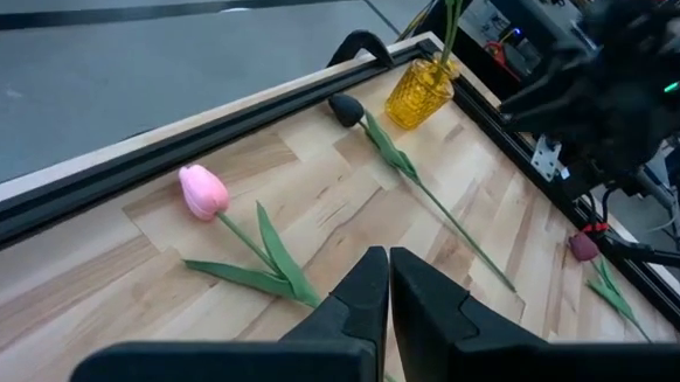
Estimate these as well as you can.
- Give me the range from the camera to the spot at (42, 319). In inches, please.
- ~8.8 in
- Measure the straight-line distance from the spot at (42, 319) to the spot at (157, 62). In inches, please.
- ~62.3 in
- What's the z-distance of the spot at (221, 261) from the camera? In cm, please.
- ~29.7 cm
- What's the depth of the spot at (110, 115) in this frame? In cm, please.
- ~132.3 cm
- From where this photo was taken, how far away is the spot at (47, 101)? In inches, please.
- ~48.8 in
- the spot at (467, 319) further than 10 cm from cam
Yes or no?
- No
